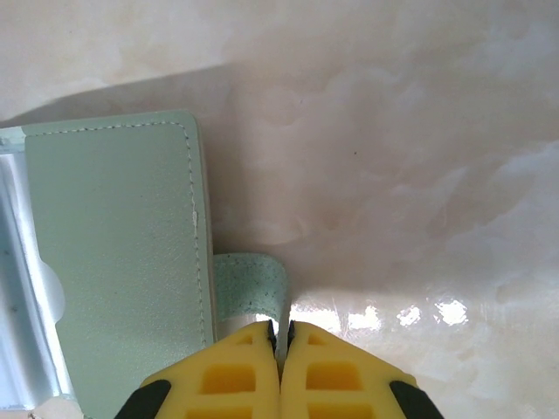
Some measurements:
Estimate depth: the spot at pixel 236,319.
Roughly 11.1 centimetres.
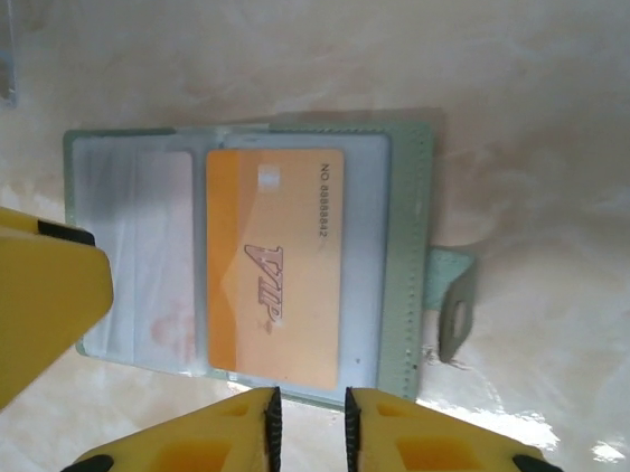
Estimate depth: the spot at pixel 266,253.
Roughly 16.3 centimetres.
